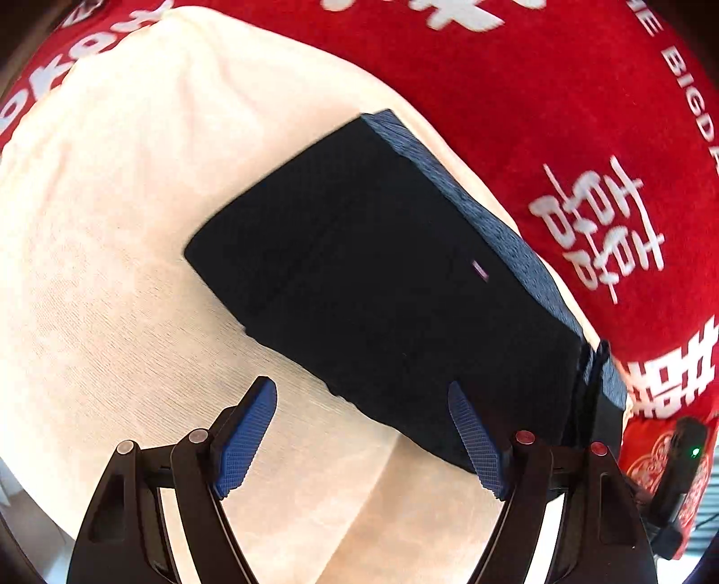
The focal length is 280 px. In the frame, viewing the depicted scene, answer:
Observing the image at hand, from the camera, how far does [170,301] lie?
12.1 centimetres

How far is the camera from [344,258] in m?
0.153

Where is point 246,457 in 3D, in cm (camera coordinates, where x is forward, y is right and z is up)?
(7.9, -3.9, -5.2)

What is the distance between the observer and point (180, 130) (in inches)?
5.05

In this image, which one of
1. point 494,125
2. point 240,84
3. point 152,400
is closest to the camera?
point 152,400

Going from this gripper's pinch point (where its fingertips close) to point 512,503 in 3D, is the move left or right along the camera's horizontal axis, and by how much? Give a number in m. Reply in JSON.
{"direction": "right", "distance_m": 0.039}

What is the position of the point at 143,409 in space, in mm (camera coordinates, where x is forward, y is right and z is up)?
(106, -116, -55)

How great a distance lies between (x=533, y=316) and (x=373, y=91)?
260 millimetres

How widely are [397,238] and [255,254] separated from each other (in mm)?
89

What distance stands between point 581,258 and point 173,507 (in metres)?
0.437

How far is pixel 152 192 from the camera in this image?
0.119m

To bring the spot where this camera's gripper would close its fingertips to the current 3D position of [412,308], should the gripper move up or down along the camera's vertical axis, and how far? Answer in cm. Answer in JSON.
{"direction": "up", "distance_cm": 3.3}

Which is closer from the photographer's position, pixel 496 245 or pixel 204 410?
pixel 204 410

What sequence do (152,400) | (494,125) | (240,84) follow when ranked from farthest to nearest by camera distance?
(494,125)
(240,84)
(152,400)

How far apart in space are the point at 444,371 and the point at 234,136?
0.213 m

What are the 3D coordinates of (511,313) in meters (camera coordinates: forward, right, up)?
(0.213, 0.129, -0.006)

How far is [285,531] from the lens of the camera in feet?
0.426

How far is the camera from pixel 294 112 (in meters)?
0.167

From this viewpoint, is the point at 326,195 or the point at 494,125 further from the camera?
the point at 494,125

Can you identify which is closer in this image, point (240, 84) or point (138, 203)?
point (138, 203)

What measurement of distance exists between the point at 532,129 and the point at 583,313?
261 millimetres

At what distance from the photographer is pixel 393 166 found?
17.5 centimetres

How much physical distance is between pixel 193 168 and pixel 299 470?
194 mm

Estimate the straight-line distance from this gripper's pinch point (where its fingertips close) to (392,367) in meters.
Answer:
0.034

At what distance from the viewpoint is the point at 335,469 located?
150 millimetres

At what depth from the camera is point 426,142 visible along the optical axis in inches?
8.74

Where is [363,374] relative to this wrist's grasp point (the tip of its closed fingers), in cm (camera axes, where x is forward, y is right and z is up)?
(2.0, 0.2, -0.3)
